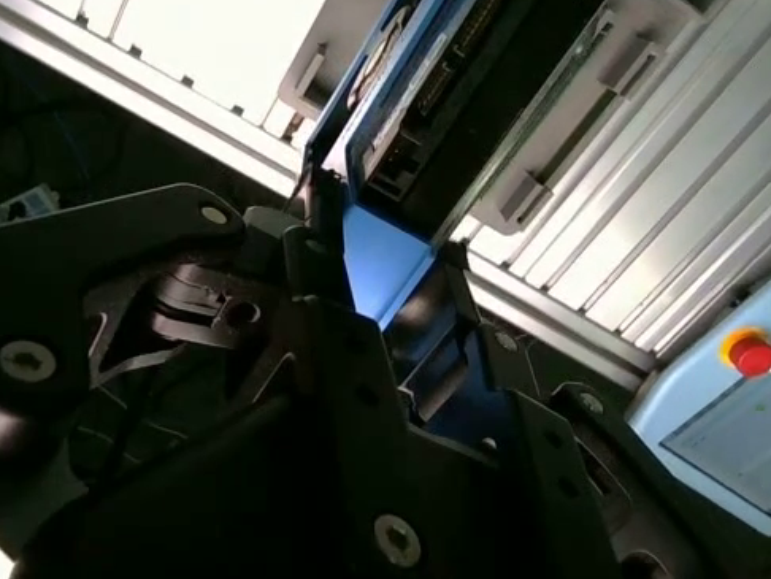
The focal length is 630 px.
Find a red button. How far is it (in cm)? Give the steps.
Location: (757, 356)
Edge pixels: (737, 341), (769, 372)
Size in pixels = √((769 - 737)² + (372 - 341)²) = 45 px
Physical size ≈ 3.2 cm
Distance from the camera = focal length · physical size / size in pixels = 630 · 3.2 / 45 = 44.8 cm
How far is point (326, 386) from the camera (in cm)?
8.0
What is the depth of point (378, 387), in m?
0.085
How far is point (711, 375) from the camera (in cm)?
49.4
